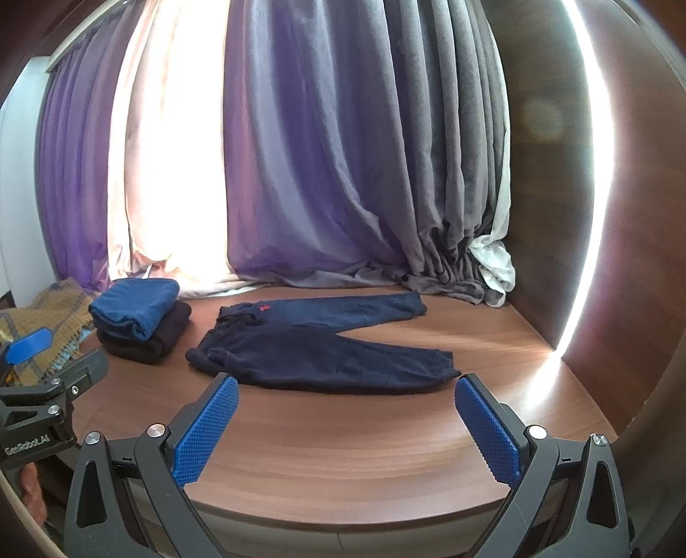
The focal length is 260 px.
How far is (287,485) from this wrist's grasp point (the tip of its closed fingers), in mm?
308

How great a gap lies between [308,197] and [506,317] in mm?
575

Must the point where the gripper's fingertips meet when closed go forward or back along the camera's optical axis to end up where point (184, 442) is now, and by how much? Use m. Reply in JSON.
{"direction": "back", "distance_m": 0.069}

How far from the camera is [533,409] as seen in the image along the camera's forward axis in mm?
347

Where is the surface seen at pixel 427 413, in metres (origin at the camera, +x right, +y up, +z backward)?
(0.135, -0.200, -0.385)

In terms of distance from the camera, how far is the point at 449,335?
0.527 m

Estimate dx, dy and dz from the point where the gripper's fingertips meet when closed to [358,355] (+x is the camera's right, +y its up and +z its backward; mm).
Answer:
(24, -86, -365)

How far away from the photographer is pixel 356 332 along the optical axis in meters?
0.556

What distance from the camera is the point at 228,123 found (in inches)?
18.73

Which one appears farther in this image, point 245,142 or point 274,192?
point 274,192

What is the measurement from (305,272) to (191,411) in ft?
2.162

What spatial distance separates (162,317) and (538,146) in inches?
38.42

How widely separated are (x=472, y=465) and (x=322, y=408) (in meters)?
0.262

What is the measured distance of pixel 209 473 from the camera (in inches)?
11.79

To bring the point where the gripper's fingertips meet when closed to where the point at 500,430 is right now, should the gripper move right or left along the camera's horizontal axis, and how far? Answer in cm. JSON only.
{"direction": "right", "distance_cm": 5.0}

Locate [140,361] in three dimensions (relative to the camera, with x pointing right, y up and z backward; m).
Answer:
(-0.485, -0.168, -0.469)

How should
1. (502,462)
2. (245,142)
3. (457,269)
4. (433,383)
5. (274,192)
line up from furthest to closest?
(457,269)
(274,192)
(245,142)
(433,383)
(502,462)

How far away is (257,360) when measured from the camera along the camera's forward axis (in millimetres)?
477

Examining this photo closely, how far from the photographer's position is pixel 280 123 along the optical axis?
0.499 meters

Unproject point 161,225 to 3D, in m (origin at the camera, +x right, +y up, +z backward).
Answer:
(-0.483, 0.171, -0.554)

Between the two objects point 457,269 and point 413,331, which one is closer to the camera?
point 413,331

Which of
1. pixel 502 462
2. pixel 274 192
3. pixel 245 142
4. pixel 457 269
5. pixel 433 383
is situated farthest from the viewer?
pixel 457 269

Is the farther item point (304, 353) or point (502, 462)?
point (304, 353)

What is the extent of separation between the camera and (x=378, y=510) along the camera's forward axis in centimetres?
25.8

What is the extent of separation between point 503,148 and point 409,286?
17.90 inches

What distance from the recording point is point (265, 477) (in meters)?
0.307

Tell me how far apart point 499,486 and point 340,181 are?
674 mm
